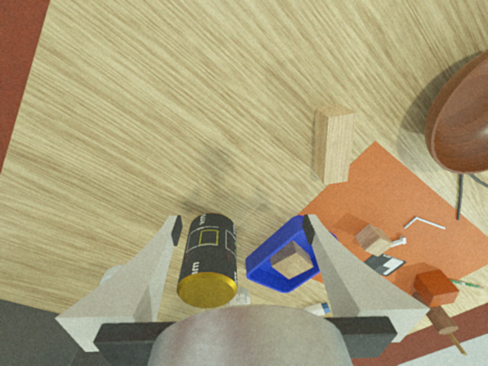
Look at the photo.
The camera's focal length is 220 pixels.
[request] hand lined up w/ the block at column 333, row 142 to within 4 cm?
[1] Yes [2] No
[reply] [2]
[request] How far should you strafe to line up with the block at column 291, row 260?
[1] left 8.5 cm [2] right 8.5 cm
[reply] [2]
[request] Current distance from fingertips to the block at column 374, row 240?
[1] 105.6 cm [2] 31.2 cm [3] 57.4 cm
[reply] [2]
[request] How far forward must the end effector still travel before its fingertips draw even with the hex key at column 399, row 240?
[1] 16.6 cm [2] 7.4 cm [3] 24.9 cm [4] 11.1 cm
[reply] [1]
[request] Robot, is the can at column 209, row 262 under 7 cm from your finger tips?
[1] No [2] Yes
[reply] [1]
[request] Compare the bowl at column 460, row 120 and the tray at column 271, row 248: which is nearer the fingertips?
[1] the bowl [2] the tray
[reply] [2]
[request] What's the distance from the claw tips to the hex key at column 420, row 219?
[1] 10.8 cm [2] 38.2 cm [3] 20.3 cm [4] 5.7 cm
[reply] [2]
